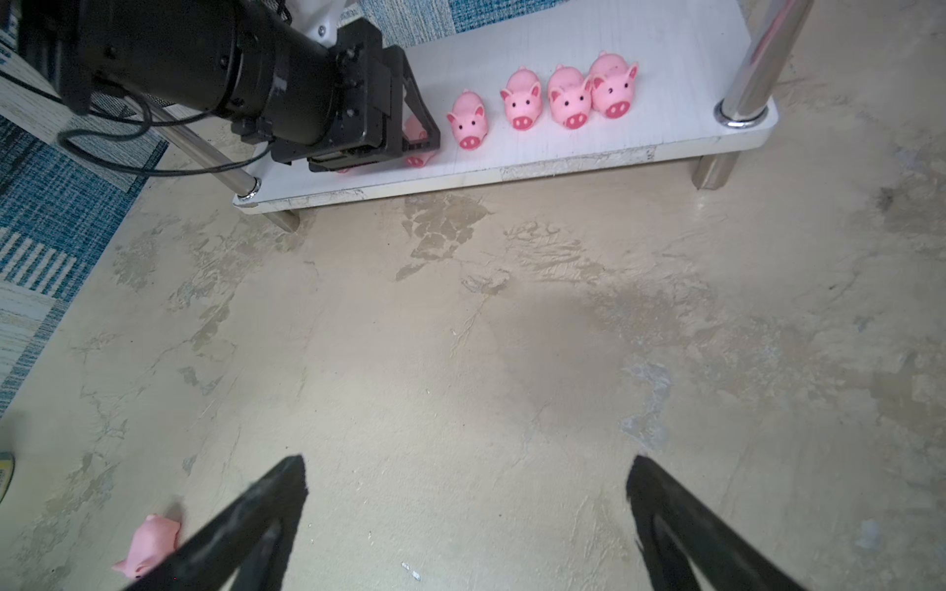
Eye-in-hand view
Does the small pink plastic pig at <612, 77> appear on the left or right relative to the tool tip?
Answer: Right for the small pink plastic pig at <612, 77>.
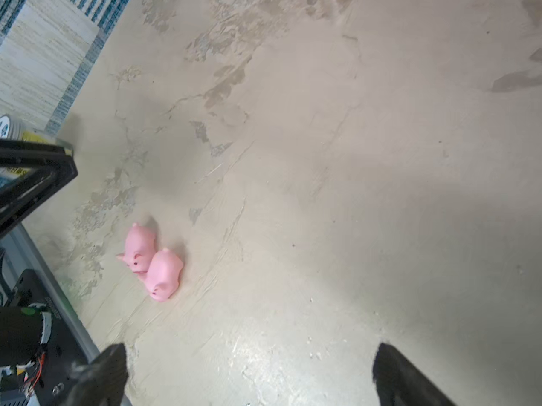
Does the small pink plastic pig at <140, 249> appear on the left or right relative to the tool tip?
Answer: Left for the small pink plastic pig at <140, 249>.
